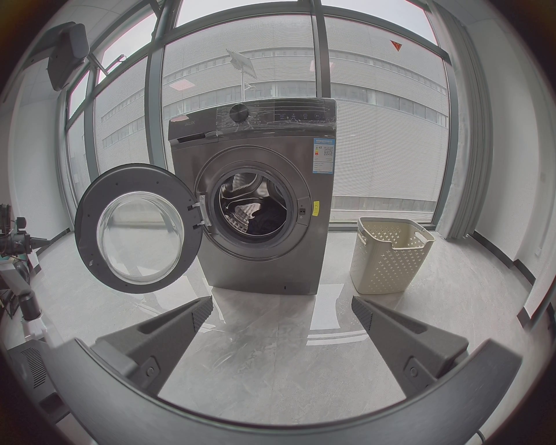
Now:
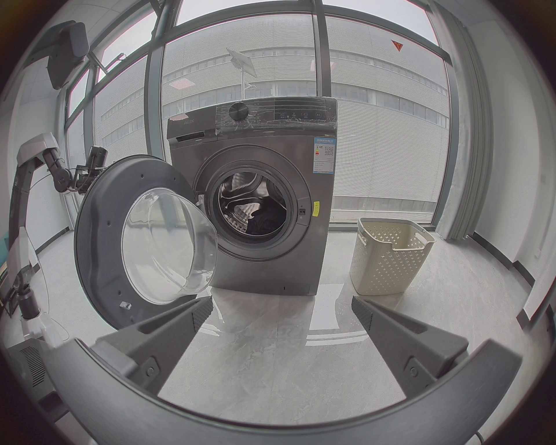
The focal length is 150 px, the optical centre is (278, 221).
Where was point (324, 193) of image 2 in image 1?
[324, 193]
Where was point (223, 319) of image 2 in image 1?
[224, 319]
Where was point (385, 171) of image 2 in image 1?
[385, 171]
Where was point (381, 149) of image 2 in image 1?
[380, 148]
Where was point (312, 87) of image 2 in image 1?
[312, 87]
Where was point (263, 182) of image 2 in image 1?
[263, 183]
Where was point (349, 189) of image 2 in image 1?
[349, 189]
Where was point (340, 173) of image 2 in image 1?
[340, 173]
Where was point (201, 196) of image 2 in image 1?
[203, 197]
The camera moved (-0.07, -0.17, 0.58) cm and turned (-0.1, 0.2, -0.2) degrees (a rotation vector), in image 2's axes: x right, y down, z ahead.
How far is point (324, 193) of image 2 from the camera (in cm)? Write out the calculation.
Match in image 1: (324, 193)
Lens distortion: small
Without the rotation = (324, 193) rotated by (0.1, -0.2, 0.2) degrees = (324, 193)
Parallax in x = 324 − 324 = 0 px, too small to triangulate
Depth by eye ≈ 48.0 cm
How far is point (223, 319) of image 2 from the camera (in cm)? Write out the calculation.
Match in image 1: (224, 319)
Lens distortion: too large to triangulate
Depth by eye ≈ 59.5 cm
